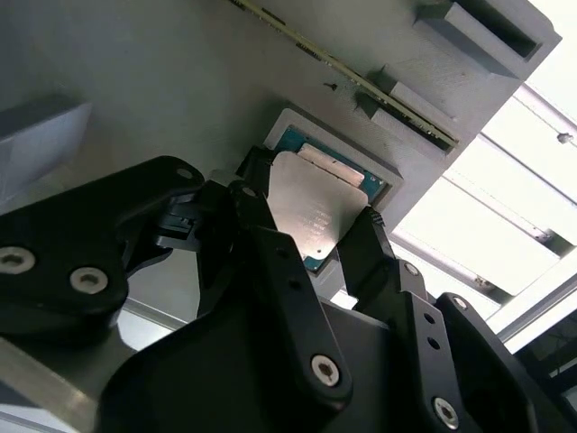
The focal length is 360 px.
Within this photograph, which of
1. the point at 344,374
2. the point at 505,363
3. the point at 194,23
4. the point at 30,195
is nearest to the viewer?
the point at 344,374

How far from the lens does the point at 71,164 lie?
0.515ft

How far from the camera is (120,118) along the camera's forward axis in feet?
0.481

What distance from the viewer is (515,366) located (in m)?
0.094

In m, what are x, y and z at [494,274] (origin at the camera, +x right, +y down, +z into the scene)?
(0.112, 0.033, 0.191)

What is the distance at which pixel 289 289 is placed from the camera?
80 millimetres

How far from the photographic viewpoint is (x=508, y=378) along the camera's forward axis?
3.51 inches

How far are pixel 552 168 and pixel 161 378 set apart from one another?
182 millimetres

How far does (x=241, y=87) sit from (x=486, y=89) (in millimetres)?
96

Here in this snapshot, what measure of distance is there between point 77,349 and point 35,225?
0.026 m

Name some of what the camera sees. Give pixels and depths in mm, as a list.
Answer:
- cpu (316,212): 149 mm

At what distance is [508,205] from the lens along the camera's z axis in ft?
0.563

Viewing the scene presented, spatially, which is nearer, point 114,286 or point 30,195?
point 114,286

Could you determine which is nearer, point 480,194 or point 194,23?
point 194,23

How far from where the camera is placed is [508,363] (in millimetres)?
94

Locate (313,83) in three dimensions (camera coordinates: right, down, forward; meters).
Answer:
(0.010, -0.051, 0.139)

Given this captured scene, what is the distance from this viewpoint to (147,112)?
5.72 inches

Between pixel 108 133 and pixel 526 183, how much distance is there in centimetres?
19.0
